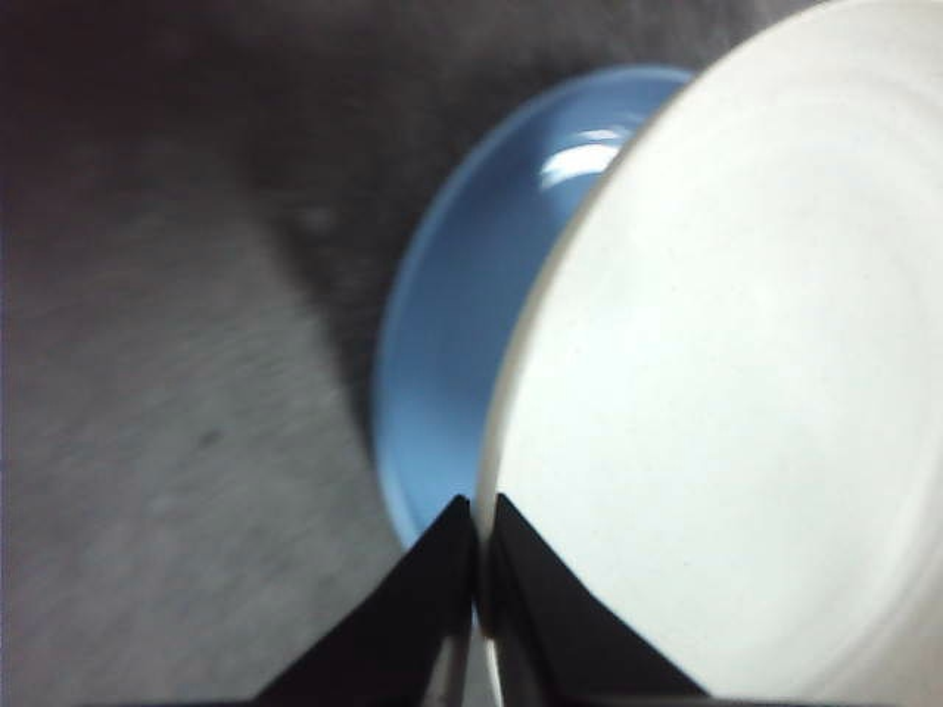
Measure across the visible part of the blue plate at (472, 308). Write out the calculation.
Real span ≈ 15.0 cm
Edges: (380, 486), (595, 72)
Apparent span = sqrt((595 - 380)^2 + (486 - 72)^2) = 466 px
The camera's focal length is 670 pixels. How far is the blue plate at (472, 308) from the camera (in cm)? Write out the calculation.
Distance from the camera = focal length * real span / apparent span = 670 * 15.0 / 466 = 21.6 cm
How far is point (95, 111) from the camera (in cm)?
16.9
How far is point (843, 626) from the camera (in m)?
0.208
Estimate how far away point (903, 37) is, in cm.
14.1
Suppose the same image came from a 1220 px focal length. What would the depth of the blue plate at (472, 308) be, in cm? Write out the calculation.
Distance from the camera = focal length * real span / apparent span = 1220 * 15.0 / 466 = 39.3 cm
